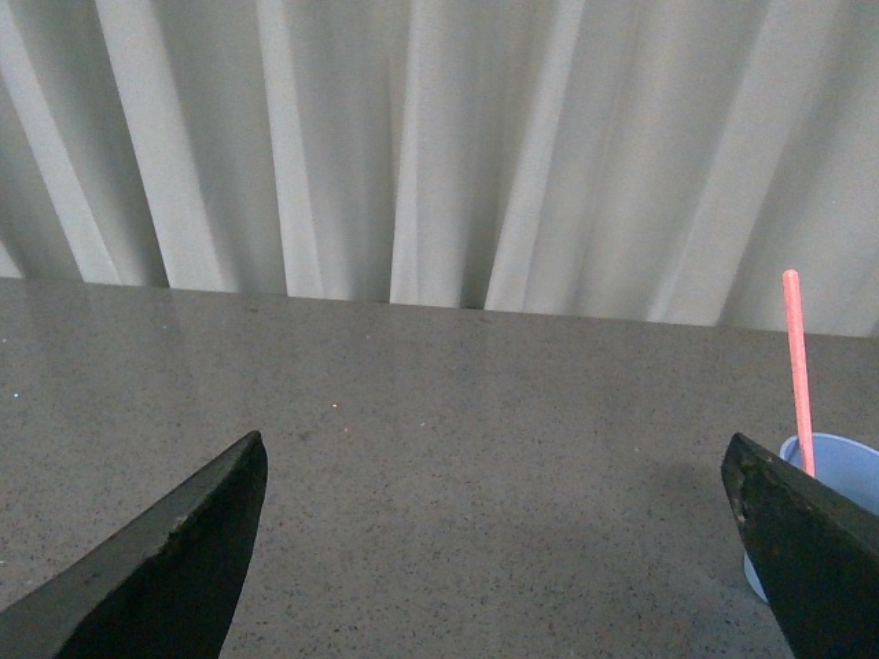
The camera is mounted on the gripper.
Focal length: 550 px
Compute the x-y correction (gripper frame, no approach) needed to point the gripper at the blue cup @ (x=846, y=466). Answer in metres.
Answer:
right: 0.252, down: 0.176
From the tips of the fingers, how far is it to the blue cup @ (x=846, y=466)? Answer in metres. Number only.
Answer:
0.357
